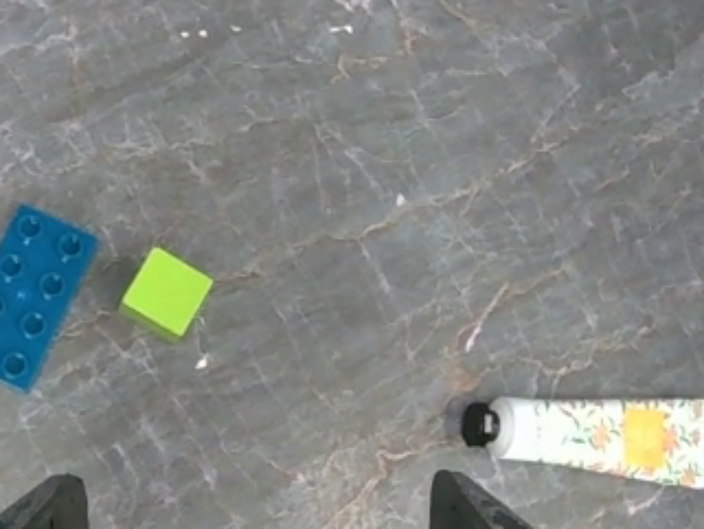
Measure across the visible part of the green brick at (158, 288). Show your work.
Real size ≈ 2.5 cm
Edge pixels: (136, 275), (196, 311)
Size in the image = √((196 - 136)² + (311 - 275)²) = 70 px
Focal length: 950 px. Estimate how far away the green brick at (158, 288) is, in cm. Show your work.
Depth = focal length × real size / size in the image = 950 × 2.5 / 70 = 33.9 cm
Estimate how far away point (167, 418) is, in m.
0.361
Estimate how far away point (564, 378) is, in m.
0.395
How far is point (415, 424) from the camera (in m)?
0.380
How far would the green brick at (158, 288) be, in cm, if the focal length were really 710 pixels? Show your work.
Depth = focal length × real size / size in the image = 710 × 2.5 / 70 = 25.4 cm
